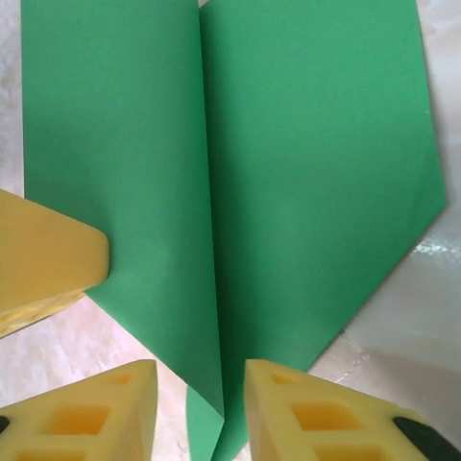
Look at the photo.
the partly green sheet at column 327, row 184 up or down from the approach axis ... Up
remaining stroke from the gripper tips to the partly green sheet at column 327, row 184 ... 3.8 centimetres
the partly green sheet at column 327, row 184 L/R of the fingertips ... Right
